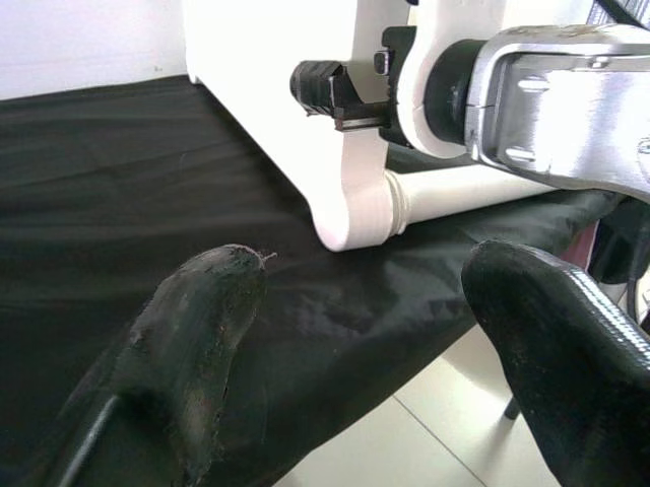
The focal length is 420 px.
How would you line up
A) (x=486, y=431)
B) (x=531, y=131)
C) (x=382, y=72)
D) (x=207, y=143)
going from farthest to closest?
(x=486, y=431), (x=207, y=143), (x=382, y=72), (x=531, y=131)

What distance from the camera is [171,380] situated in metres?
0.06

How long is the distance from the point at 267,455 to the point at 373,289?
5.14 inches

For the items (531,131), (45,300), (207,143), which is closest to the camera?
(531,131)

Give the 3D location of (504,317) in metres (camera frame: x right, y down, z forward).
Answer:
(0.036, 0.015, 0.083)

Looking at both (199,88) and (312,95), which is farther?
(199,88)

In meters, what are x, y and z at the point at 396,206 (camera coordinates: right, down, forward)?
(0.053, -0.028, 0.317)

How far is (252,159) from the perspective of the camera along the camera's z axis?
18.27 inches

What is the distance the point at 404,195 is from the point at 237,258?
25.0cm

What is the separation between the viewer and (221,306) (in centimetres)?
7.5

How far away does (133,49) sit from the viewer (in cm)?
60.4

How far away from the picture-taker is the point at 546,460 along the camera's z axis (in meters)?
0.07

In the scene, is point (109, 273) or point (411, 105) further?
point (109, 273)

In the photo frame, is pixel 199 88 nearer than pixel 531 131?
No

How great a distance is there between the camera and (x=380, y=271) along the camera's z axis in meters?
0.31

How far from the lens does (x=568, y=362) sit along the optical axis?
0.07 m

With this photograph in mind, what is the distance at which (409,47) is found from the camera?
18.4cm

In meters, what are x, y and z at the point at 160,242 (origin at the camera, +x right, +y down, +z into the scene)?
(-0.135, 0.001, 0.334)

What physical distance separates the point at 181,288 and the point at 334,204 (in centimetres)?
24.5

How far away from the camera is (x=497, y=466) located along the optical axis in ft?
2.79

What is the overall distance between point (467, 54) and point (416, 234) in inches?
7.52

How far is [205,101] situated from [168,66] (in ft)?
0.31
